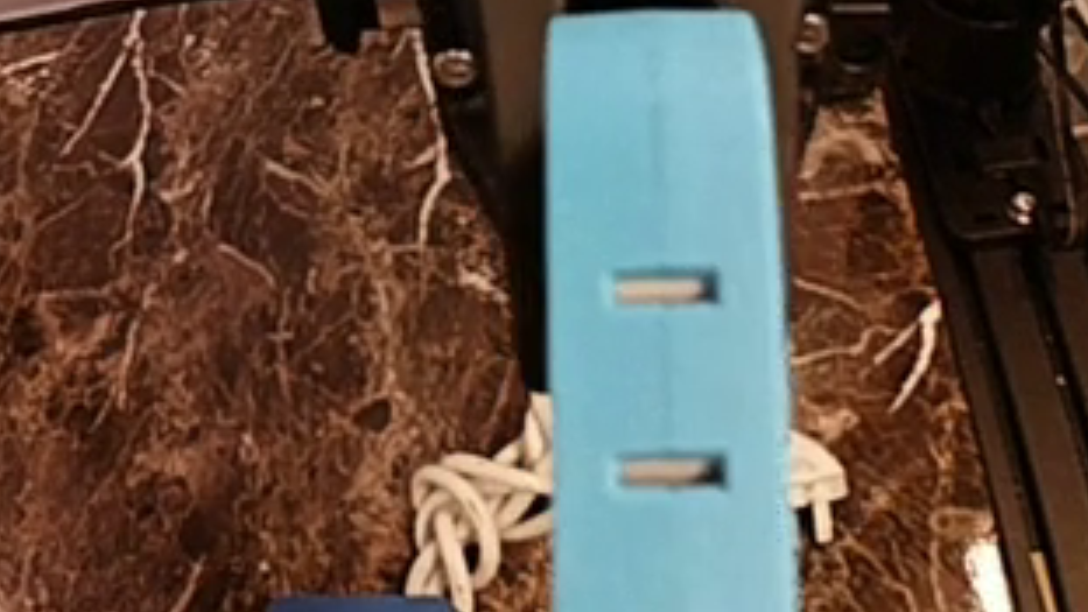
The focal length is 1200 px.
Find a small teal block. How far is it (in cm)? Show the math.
Pixel: (666, 257)
Opposite edges: (556, 412), (791, 406)
Span in pixels = √((791 − 556)² + (412 − 406)²) = 235 px
Actual span ≈ 1.6 cm
Depth = focal length × actual span ÷ span in pixels = 1200 × 1.6 ÷ 235 = 8.2 cm
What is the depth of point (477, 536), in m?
0.43
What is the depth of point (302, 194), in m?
0.58
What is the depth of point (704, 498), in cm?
7.7
